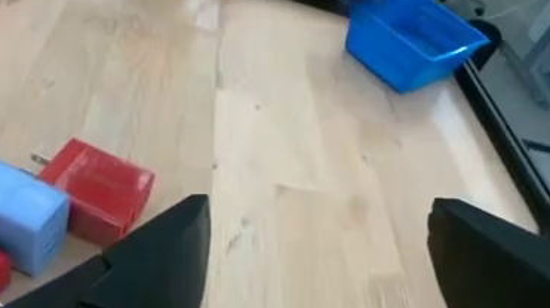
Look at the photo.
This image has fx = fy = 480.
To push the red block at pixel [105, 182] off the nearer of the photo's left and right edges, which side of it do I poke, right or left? Right.
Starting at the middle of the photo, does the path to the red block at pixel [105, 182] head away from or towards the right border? Away from.
